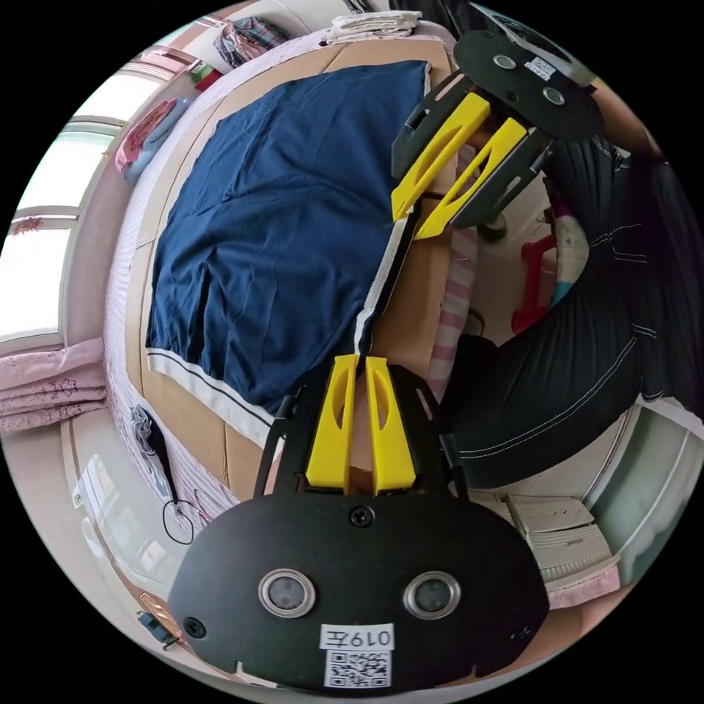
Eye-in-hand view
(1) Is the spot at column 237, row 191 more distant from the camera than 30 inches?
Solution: No
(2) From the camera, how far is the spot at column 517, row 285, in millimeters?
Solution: 1096 millimeters
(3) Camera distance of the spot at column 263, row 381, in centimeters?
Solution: 41.6 centimeters
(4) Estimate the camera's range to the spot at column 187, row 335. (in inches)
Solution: 19.7 inches
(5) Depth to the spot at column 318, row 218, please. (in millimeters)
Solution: 356 millimeters
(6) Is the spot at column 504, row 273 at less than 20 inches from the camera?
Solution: No
